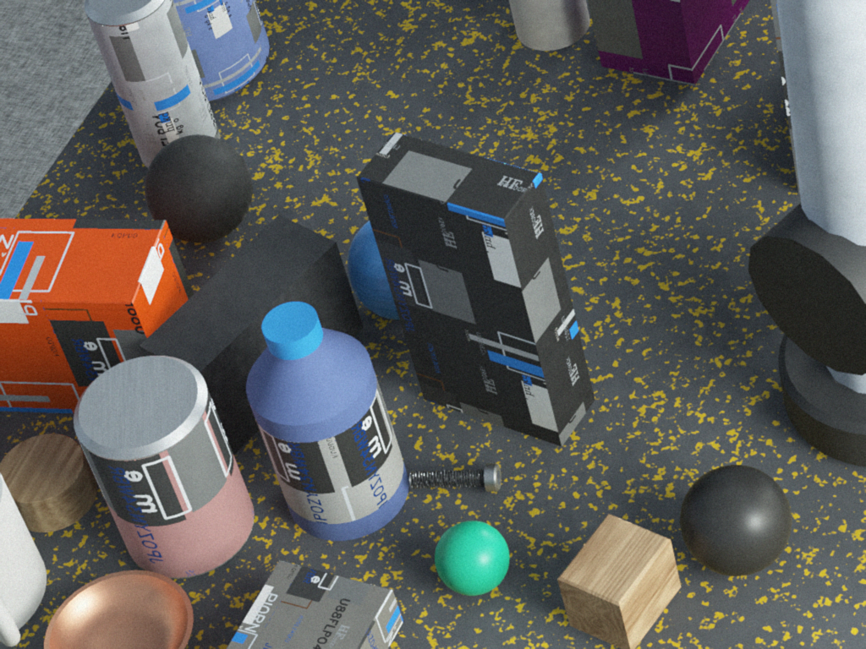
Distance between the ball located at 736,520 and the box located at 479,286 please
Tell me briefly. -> About 0.19 m apart.
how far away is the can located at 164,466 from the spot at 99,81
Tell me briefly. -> That's roughly 1.78 m.
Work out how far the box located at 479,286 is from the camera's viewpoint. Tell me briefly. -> Maybe 1.44 m.
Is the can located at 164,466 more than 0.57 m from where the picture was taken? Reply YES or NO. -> YES
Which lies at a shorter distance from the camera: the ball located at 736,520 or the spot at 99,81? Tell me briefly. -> The ball located at 736,520 is closest.
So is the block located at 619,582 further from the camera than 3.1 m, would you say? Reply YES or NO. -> NO
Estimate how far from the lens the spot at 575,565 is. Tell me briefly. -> The spot at 575,565 sits about 1.40 m away.
